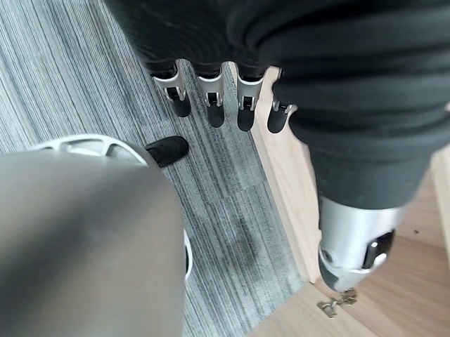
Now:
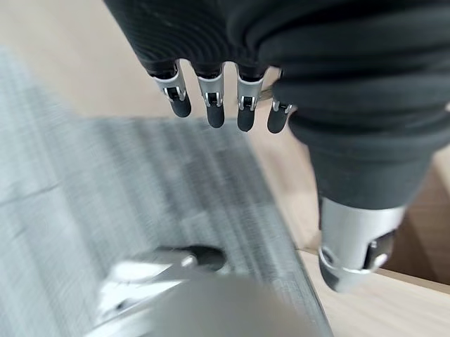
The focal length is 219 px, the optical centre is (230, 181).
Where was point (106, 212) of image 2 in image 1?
[54, 111]
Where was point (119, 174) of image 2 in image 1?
[65, 69]
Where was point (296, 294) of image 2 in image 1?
[257, 205]
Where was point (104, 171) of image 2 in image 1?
[47, 65]
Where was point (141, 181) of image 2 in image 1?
[92, 80]
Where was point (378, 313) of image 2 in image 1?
hidden
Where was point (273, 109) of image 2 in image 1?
on the gripper
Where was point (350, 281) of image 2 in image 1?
on the gripper
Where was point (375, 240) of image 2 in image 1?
on the gripper
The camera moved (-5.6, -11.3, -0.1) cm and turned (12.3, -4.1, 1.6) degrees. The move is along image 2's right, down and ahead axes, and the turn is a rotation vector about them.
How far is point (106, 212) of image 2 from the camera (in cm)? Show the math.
In image 1: (54, 111)
Lens distortion: small
With the camera's turn undone = (54, 111) rotated by (-12.3, 4.1, -1.6) degrees = (84, 167)
Shift in y = 167 - 212 = -45 px
Pixels from centre = 167 - 181 = -14 px
Depth = (focal length · move down - pixels from centre · move ahead) / shift = (219 · (-11.3) - (-14) · (-0.1)) / (-45) = (-2474.7 - 1.4) / (-45) = -2476.1 / (-45) = 55.0 cm
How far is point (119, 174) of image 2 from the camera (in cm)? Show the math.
In image 1: (65, 69)
Lens distortion: small
With the camera's turn undone = (65, 69) rotated by (-12.3, 4.1, -1.6) degrees = (97, 131)
Shift in y = 131 - 174 = -43 px
Pixels from centre = 131 - 181 = -50 px
Depth = (focal length · move down - pixels from centre · move ahead) / shift = (219 · (-11.3) - (-50) · (-0.1)) / (-43) = (-2474.7 - 5) / (-43) = -2479.7 / (-43) = 57.7 cm
